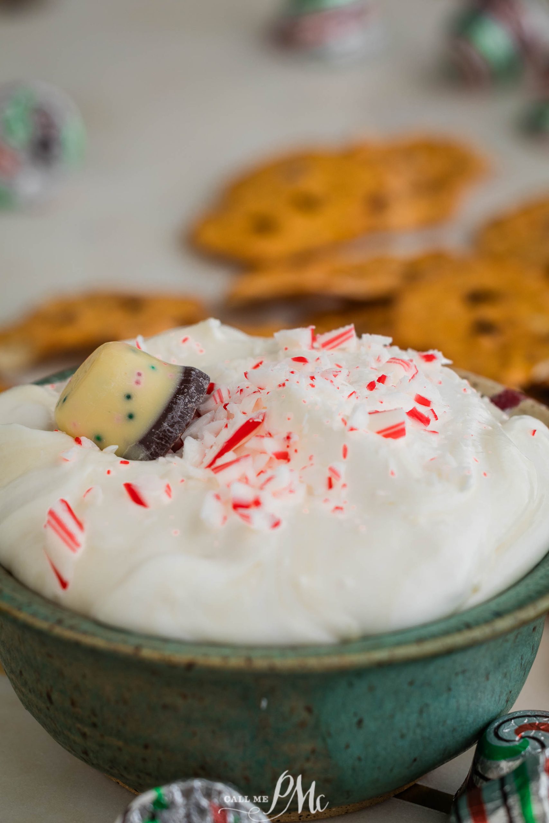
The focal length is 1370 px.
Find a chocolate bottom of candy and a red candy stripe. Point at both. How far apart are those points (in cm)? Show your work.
Chocolate bottom of candy: pixel (172, 417), depth ≈ 21.7 cm
Red candy stripe: pixel (239, 437), depth ≈ 20.9 cm
Difference in the image plane ≈ 1.1 cm
Depth difference = 21.7 − 20.9 = 0.8 cm
Straight-line distance = √(difference in the image plane² + depth difference²) = √(1.1² + 0.8²) = 1.4 cm
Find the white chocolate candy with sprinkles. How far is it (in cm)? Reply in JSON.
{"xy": [129, 402], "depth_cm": 21.7}
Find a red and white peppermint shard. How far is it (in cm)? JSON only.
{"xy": [63, 541], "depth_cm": 19.7}
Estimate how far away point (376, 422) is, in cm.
20.8
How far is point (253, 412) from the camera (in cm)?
21.4
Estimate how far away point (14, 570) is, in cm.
20.4
